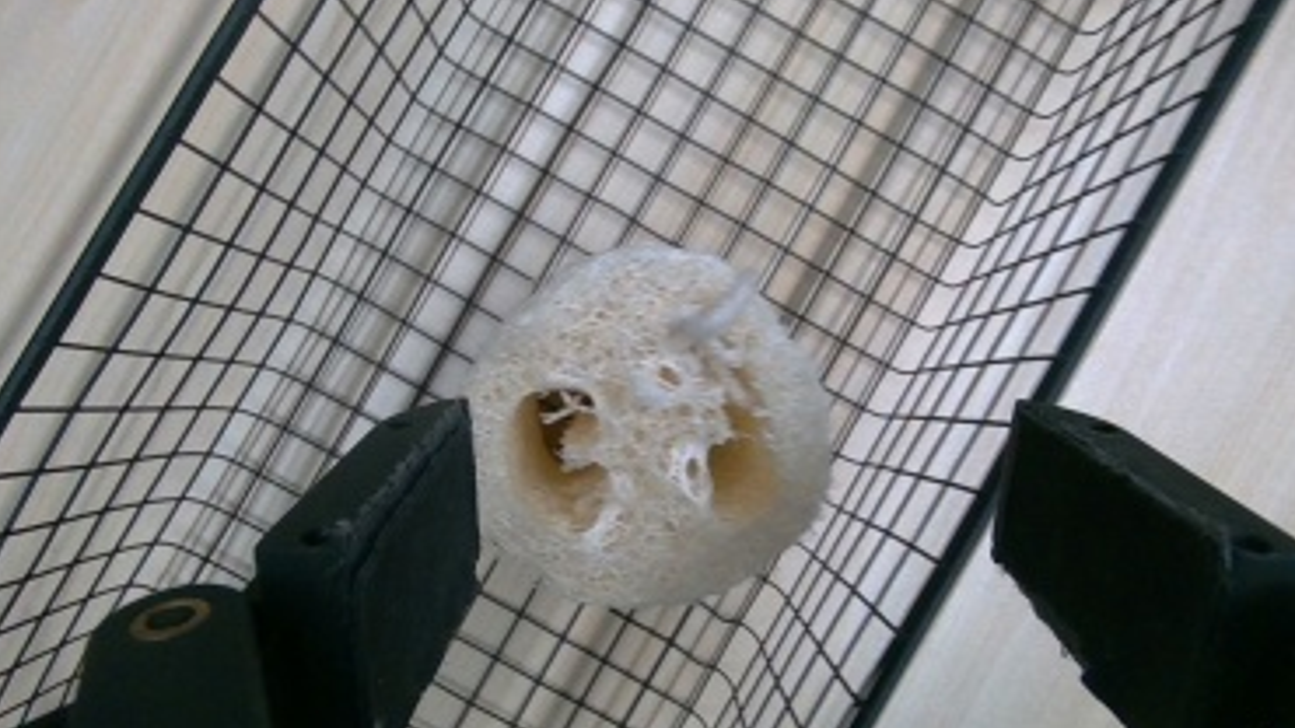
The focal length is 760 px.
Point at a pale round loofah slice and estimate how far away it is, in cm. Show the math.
Position in the image: (649, 428)
Opposite edges: (628, 246), (674, 604)
Size in pixels = sqrt((674 - 628)^2 + (604 - 246)^2) = 361 px
Physical size ≈ 6.0 cm
Distance from the camera = focal length * physical size / size in pixels = 760 * 6.0 / 361 = 12.6 cm
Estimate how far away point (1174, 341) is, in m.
0.21
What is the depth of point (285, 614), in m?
0.06
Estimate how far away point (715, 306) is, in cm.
11.2
